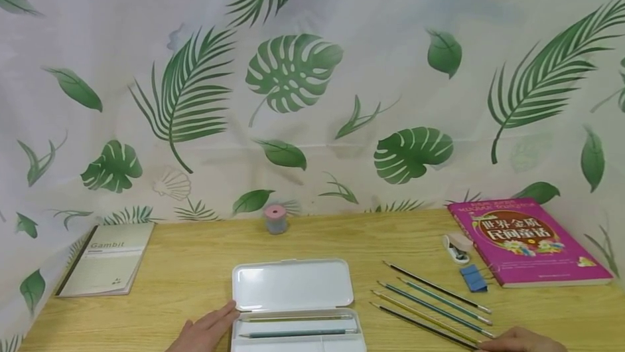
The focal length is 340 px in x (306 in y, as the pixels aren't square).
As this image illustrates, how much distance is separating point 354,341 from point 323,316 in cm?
6.3

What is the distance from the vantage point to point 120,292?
57.9 cm

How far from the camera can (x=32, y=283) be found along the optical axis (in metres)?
0.522

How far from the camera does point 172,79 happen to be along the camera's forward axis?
530 millimetres

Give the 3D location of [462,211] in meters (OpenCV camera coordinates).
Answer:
(0.310, 0.085, 0.778)

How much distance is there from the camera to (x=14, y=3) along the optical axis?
398 mm

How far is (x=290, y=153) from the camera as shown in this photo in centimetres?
65.0

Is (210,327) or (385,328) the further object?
(385,328)

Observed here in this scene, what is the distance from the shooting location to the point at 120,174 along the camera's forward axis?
2.114ft

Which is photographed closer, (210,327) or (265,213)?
(210,327)

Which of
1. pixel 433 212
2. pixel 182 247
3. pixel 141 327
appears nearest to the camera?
pixel 141 327

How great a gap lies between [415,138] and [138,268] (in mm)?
595

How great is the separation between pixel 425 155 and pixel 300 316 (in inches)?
15.70

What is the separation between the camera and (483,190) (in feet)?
2.574

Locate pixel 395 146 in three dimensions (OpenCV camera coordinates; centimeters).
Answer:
(14.8, -6.0, 67.1)

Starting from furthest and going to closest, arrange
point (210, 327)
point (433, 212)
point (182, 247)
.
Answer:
point (433, 212)
point (182, 247)
point (210, 327)

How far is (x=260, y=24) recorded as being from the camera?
19.50 inches

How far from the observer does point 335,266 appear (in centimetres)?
59.5

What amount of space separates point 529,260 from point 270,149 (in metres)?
0.504

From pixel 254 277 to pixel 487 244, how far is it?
0.437 meters

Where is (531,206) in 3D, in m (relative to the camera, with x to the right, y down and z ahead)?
(0.440, 0.072, 0.780)

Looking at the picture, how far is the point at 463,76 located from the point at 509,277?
0.376 m
